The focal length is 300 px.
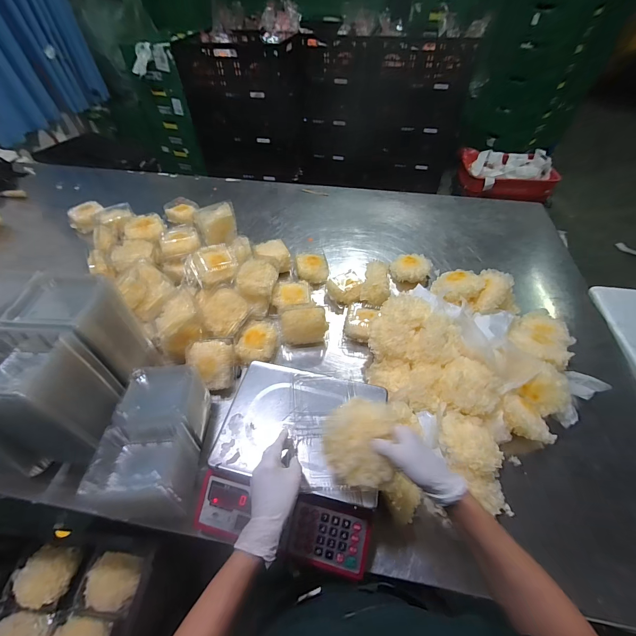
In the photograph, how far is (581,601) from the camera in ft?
1.630

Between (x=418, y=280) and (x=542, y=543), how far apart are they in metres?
0.649

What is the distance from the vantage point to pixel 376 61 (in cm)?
167.3

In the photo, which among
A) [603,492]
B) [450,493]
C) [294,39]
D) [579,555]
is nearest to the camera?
[450,493]

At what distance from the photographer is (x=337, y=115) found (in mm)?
1912

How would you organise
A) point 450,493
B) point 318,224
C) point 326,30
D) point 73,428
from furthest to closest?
point 326,30 → point 318,224 → point 73,428 → point 450,493

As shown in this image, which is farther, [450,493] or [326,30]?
[326,30]

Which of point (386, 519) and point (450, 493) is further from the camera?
point (386, 519)

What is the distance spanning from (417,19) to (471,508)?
2.679 m

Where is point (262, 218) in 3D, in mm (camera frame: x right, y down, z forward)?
(-213, -383, 1175)

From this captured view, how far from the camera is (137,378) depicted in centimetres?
59.6

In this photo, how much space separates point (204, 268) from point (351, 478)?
63.9 cm

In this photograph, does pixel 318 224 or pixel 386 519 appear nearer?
pixel 386 519

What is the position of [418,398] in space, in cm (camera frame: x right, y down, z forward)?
(21.2, 16.8, 63.8)

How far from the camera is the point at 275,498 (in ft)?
1.339

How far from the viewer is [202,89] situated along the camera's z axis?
1.670 meters

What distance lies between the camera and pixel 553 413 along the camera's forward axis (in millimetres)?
668

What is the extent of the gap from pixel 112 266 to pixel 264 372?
0.624 metres

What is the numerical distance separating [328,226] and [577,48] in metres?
2.189

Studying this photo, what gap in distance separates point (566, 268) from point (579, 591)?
0.824 metres

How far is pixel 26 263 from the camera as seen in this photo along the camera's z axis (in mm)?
1110

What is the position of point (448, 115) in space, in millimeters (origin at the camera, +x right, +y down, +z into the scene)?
(739, -1153, 1728)

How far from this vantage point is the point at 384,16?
67.19 inches
